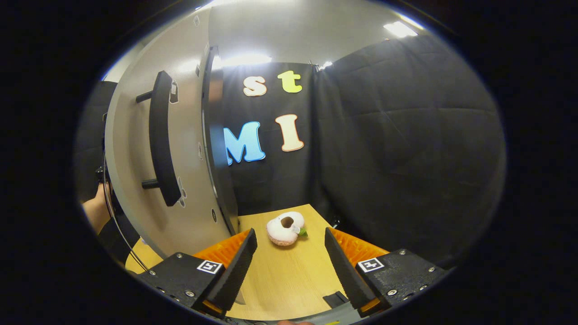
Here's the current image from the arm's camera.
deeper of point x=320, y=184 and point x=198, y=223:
Point x=320, y=184.
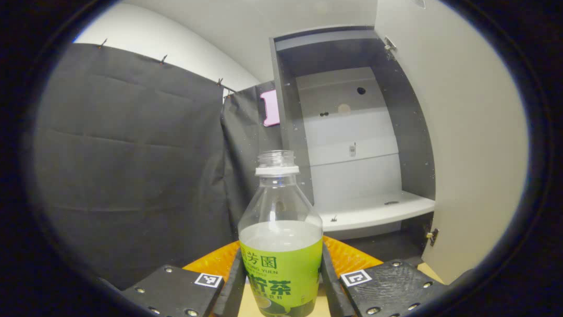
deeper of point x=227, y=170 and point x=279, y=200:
Point x=227, y=170.
